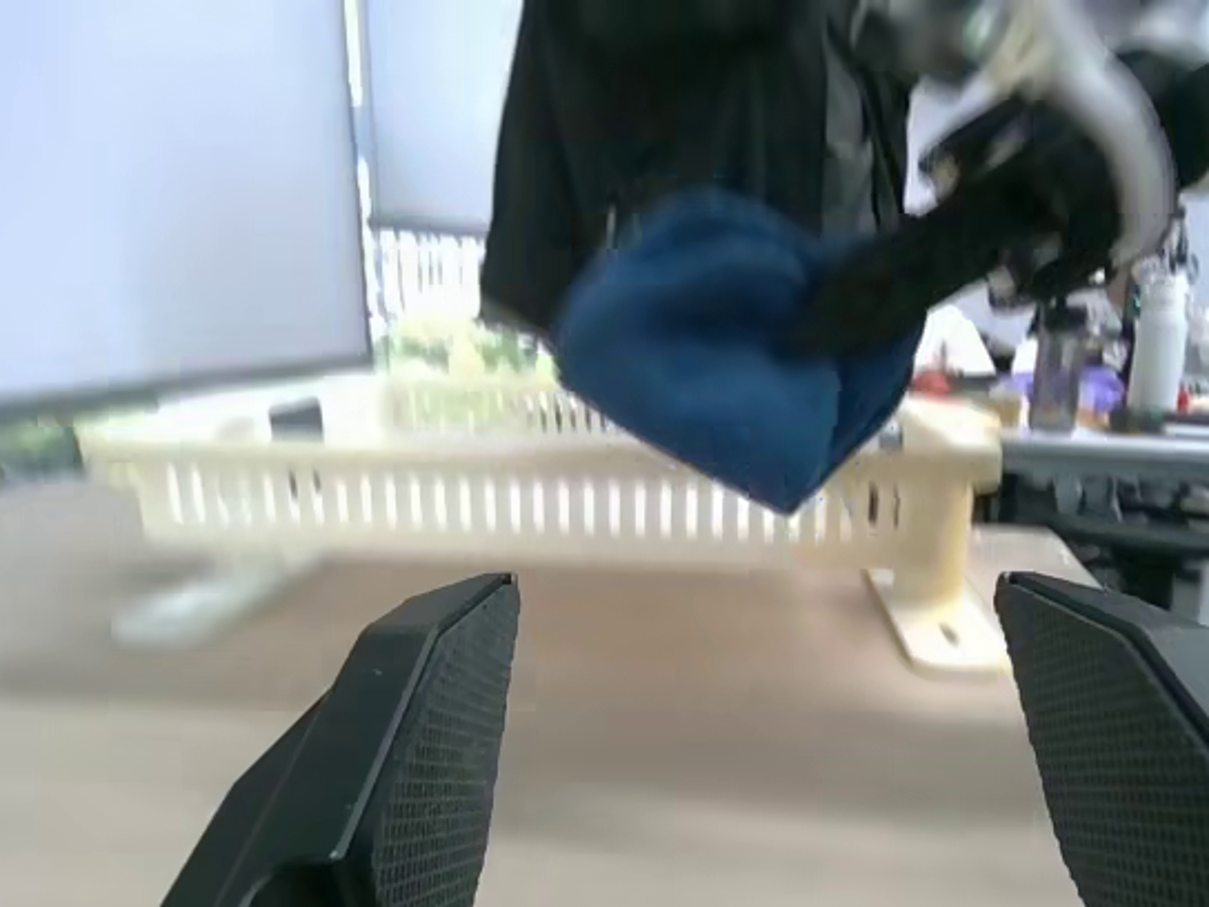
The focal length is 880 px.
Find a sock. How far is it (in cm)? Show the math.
Location: (714, 336)
Endpoints: (592, 262), (885, 421)
Size in the image = sqrt((885 - 592)^2 + (421 - 262)^2) = 333 px
Actual size ≈ 10.4 cm
Depth = focal length * actual size / size in the image = 880 * 10.4 / 333 = 27.5 cm
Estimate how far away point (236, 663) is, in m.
0.341
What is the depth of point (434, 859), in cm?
7.1
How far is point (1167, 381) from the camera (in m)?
1.115
